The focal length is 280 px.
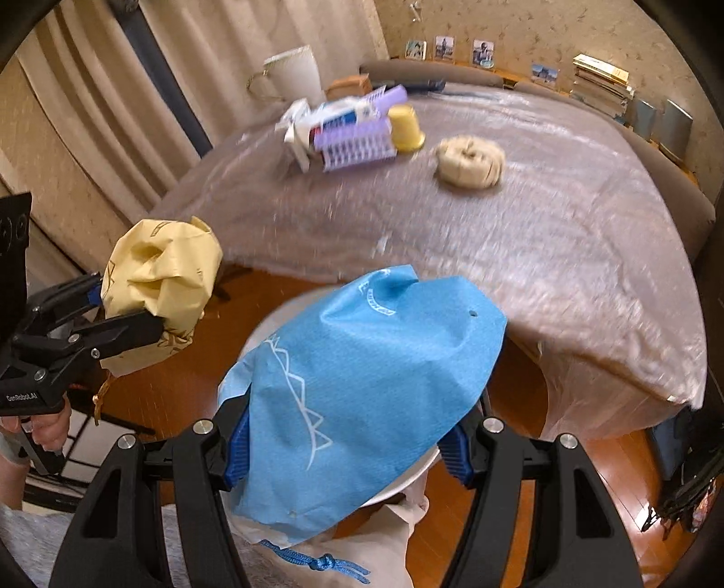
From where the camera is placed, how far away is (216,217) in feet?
0.895

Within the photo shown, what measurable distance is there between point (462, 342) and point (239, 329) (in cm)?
133.8

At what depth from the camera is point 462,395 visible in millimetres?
71

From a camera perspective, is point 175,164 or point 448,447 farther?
point 175,164

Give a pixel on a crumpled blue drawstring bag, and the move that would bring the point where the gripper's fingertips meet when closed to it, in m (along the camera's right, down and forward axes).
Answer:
(362,389), offset (0.003, -0.013, -0.054)

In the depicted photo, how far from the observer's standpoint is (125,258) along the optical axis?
0.422ft

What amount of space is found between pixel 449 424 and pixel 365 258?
0.440ft

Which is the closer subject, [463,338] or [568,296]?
[463,338]

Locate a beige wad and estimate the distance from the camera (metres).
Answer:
(471,163), 0.185 metres

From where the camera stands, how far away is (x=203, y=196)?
0.317 meters

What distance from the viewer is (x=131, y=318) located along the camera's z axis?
11.4cm

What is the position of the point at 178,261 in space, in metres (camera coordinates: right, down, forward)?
(-0.088, -0.022, 0.124)

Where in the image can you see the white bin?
[426, 466]

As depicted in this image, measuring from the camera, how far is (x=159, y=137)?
926 millimetres

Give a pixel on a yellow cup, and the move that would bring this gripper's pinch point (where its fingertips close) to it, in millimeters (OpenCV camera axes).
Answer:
[405,129], offset (53, -204, 95)

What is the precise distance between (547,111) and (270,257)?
0.433 meters

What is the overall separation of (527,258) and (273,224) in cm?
20.5

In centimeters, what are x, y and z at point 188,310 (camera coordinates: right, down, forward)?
(-8.7, 0.3, 13.4)

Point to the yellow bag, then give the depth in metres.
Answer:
[154,289], 0.124 metres

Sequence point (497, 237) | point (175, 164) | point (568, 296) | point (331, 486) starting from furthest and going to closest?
1. point (175, 164)
2. point (497, 237)
3. point (568, 296)
4. point (331, 486)

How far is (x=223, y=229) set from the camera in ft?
0.839

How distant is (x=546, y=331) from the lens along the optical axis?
0.420 feet
